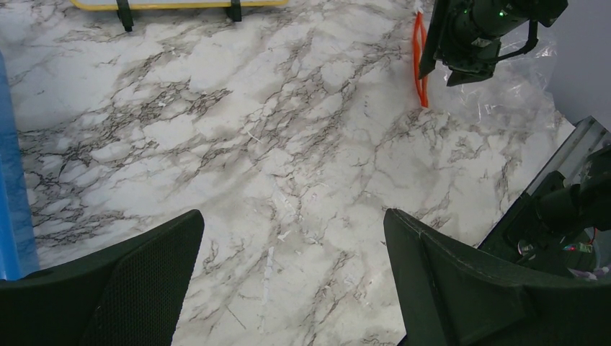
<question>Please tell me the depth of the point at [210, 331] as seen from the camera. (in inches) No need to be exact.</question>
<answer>Around 12 inches</answer>
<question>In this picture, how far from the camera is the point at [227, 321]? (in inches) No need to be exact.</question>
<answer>Around 12 inches</answer>
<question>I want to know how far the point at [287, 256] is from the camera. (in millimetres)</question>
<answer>Around 356 millimetres</answer>
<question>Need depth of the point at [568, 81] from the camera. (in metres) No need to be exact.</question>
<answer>Around 0.63 metres</answer>
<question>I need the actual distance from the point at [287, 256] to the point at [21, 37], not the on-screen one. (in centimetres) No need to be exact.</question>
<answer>Around 41 centimetres</answer>
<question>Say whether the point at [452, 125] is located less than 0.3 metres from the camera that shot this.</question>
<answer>No</answer>
